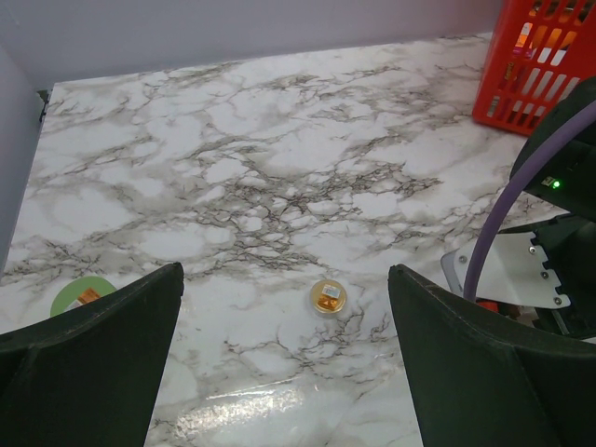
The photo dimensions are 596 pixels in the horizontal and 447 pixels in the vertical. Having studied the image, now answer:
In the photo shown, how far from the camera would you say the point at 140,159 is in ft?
1.68

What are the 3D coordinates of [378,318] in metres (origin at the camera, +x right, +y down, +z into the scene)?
(0.083, 0.096, 0.387)

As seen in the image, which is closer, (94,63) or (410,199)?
(410,199)

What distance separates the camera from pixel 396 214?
1.504 feet

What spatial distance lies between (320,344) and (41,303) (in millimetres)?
309

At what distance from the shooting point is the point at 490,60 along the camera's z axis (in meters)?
0.48

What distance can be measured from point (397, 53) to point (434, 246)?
394 millimetres

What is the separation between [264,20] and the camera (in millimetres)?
603

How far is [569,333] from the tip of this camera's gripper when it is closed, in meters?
0.23

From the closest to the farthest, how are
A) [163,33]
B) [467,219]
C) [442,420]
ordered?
[442,420]
[467,219]
[163,33]

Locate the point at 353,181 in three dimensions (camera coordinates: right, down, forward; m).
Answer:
(0.071, -0.063, 0.488)

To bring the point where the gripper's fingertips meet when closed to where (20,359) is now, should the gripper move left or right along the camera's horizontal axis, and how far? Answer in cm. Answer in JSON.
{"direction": "left", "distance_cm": 4.3}

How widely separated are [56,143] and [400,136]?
0.51 m

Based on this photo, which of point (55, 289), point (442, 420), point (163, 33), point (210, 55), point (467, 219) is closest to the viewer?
point (442, 420)

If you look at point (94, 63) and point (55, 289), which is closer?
point (55, 289)

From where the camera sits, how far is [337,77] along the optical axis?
609 mm

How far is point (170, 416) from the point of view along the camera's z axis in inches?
13.25

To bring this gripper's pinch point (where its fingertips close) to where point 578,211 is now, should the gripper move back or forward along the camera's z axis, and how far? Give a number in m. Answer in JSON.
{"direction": "forward", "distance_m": 0.063}

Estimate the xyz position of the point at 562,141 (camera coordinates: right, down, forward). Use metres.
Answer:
(0.132, -0.044, 0.182)

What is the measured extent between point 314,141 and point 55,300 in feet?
1.23

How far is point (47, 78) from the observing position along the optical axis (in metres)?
0.61

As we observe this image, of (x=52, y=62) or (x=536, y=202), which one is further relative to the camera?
(x=52, y=62)

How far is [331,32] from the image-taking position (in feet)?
2.10

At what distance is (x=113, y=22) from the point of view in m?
0.56

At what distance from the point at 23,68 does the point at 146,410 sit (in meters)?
0.70

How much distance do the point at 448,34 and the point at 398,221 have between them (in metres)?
0.45

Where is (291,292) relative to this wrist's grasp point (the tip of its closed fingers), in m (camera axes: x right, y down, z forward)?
(-0.003, 0.053, 0.254)
